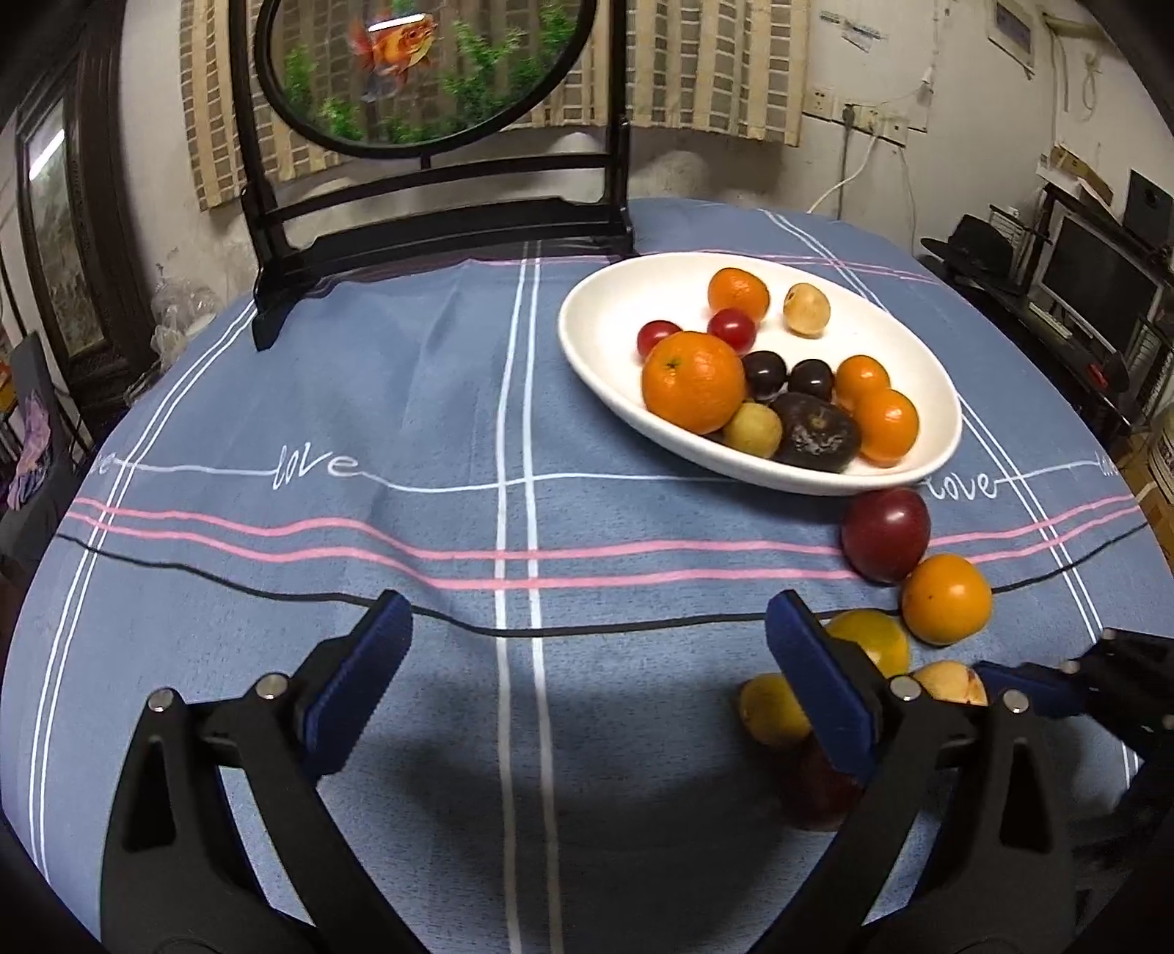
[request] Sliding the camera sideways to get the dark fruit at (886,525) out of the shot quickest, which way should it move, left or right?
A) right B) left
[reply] B
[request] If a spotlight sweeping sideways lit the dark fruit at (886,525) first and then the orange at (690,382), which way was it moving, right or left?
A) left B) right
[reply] A
